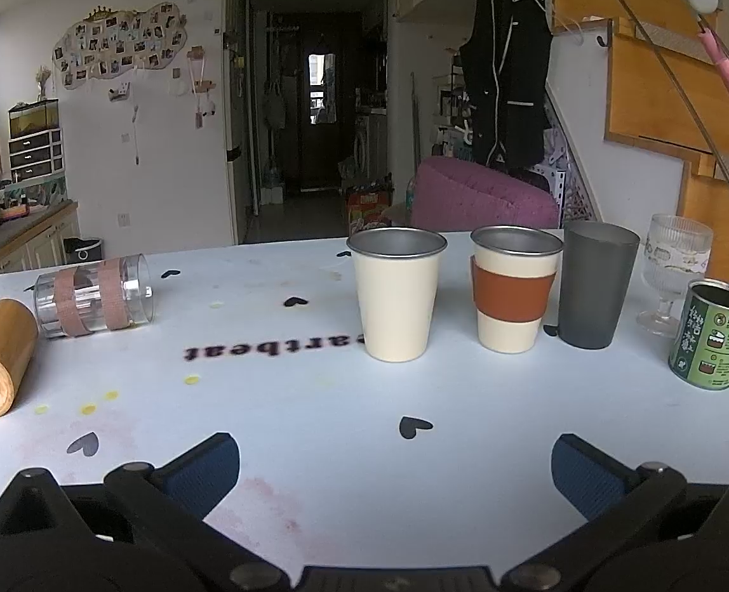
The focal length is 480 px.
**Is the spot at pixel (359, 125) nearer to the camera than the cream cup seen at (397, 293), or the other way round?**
the cream cup seen at (397, 293)

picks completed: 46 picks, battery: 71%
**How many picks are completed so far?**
46 picks

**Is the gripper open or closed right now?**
The gripper is open, with its two fingers well apart.

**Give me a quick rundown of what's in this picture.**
A gripper faces a white table with heart marks that holds several cups, a stemmed glass, a green tin, a clear cylinder on its side and a wooden cylinder, with a room and a doorway behind.

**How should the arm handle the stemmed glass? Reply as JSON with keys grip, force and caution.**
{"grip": "around the bowl, kept upright", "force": "low", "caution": "looks fragile, move slowly and avoid knocking its neighbours"}

